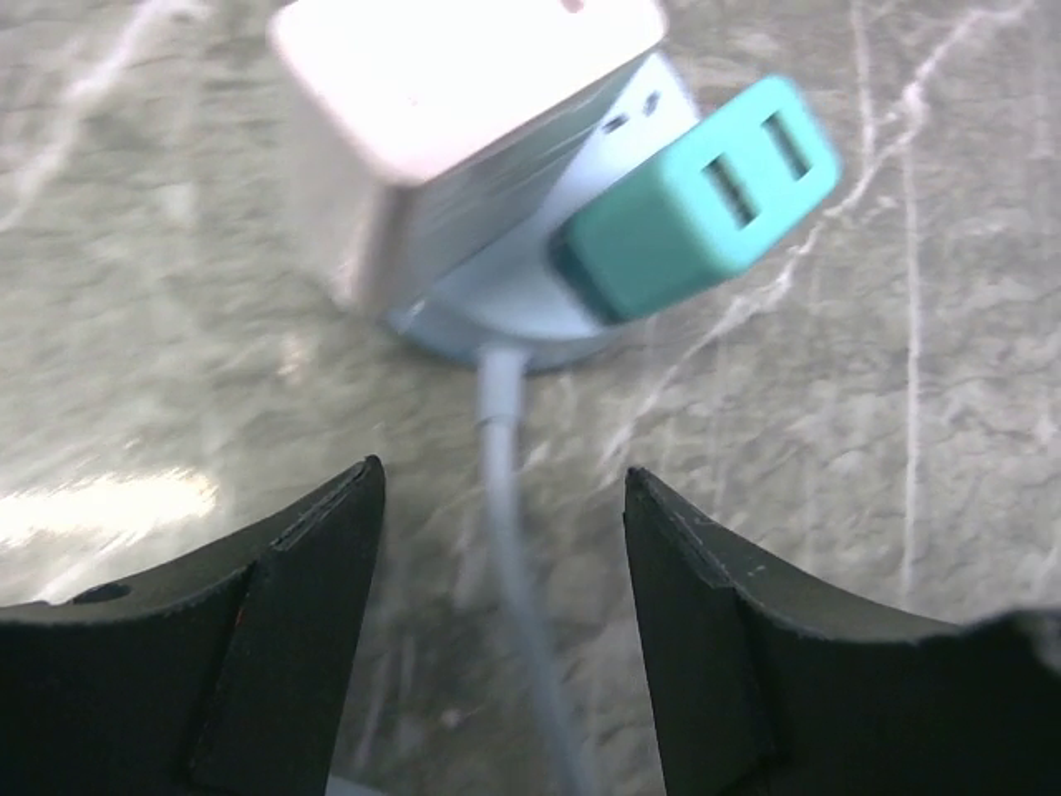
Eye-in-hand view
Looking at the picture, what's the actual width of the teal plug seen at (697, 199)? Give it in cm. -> A gripper closing on the teal plug seen at (697, 199) needs an opening of about 2.4 cm.
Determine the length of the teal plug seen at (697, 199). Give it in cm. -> Judging from the image, the teal plug seen at (697, 199) is about 5.6 cm long.
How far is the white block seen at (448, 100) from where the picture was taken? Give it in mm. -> The estimated depth of the white block seen at (448, 100) from the camera is 84 mm.
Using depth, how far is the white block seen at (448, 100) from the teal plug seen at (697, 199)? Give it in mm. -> The 3D distance between the white block seen at (448, 100) and the teal plug seen at (697, 199) comes to 45 mm.
